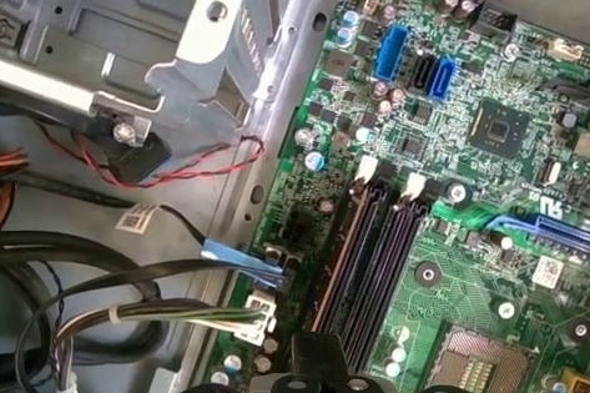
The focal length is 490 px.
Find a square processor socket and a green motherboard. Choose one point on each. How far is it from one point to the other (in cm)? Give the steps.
Square processor socket: at (473, 362), depth ≈ 22.6 cm
Green motherboard: at (468, 104), depth ≈ 21.9 cm
Difference across the image ≈ 11.8 cm
Depth difference = 22.6 - 21.9 = 0.7 cm
Distance = √(difference across the image² + depth difference²) = √(11.8² + 0.7²) = 11.8 cm
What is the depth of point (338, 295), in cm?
21.8
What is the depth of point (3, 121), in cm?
23.4
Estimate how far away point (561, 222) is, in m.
0.212
